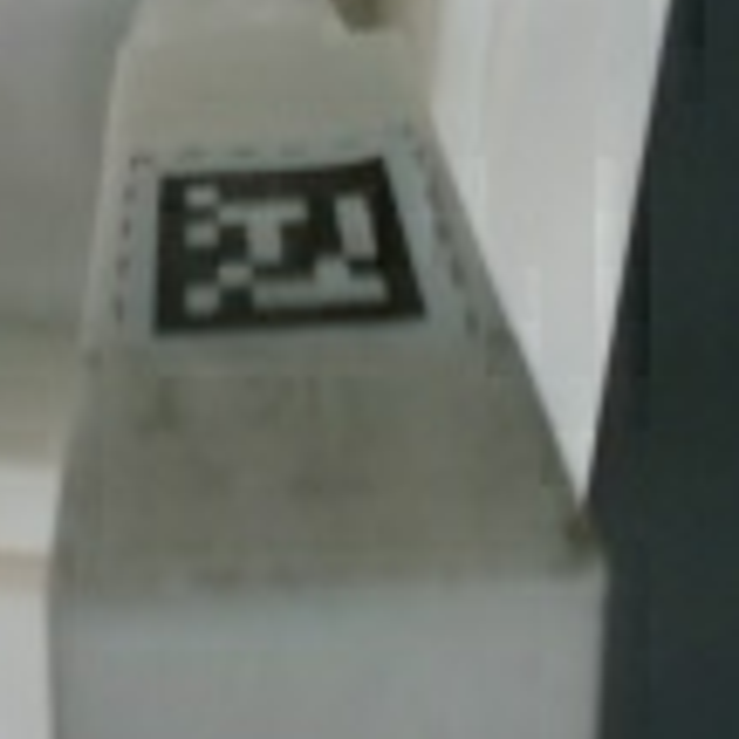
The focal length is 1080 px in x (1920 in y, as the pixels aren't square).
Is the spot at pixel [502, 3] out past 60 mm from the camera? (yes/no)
yes
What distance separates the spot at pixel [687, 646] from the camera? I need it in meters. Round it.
0.19 m
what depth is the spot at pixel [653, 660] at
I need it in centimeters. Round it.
19 cm
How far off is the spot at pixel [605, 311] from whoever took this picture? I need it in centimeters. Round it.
14 cm
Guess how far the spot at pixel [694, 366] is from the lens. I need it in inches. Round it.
7 in
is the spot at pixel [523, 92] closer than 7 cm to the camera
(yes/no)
no
